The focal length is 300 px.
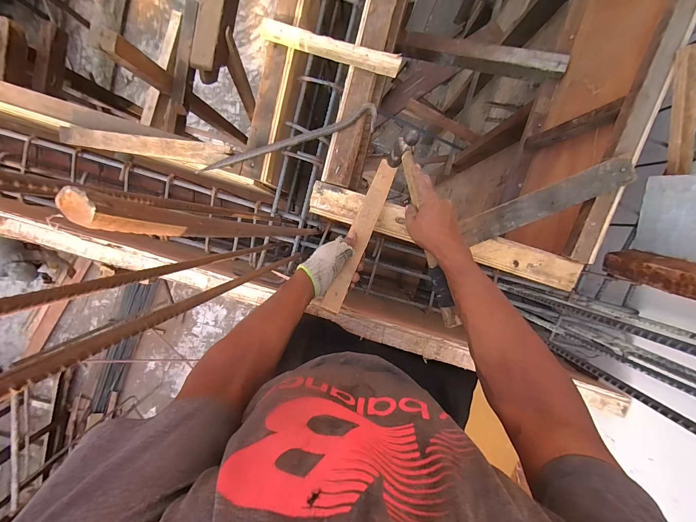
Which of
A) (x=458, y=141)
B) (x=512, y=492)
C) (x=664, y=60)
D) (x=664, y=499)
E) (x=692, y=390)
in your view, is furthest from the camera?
(x=458, y=141)

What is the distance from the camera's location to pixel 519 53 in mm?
892

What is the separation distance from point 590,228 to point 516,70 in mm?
600

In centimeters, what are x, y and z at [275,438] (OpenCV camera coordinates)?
(-5.3, 13.1, 22.2)

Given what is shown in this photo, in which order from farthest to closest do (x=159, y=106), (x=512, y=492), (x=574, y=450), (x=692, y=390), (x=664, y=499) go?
1. (x=159, y=106)
2. (x=664, y=499)
3. (x=692, y=390)
4. (x=574, y=450)
5. (x=512, y=492)

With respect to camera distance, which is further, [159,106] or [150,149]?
[159,106]

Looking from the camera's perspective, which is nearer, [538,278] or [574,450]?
[574,450]

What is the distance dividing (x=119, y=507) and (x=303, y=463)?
0.365 feet

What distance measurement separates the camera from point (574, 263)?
0.649m

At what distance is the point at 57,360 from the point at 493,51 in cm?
117.1

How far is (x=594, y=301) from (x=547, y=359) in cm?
48.4

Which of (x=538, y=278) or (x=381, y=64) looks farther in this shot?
(x=538, y=278)

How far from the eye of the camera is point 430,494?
0.208 m

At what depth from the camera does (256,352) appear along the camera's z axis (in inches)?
15.23

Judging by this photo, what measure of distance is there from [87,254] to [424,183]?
70.8 centimetres

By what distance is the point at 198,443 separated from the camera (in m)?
0.247

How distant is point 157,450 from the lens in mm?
232

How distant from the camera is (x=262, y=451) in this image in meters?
0.210

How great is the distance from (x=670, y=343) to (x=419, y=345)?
0.402 meters

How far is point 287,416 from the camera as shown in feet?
0.807

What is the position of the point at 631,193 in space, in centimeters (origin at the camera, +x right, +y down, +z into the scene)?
(62.0, -14.7, 66.0)

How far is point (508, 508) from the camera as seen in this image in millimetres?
189

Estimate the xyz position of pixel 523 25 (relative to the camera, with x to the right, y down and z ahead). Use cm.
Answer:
(86.3, -116.2, 148.7)
